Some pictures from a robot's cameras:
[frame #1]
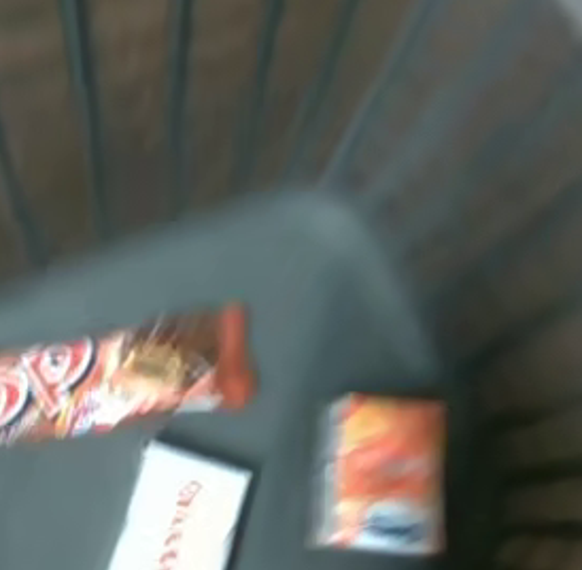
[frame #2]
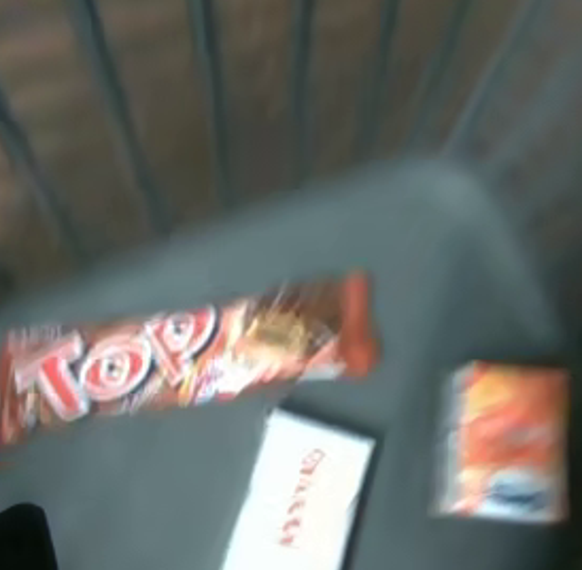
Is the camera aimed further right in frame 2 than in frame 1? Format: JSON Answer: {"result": "no"}
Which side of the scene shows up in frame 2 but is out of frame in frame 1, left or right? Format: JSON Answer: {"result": "left"}
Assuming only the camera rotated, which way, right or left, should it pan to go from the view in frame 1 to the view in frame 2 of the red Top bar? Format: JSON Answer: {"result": "left"}
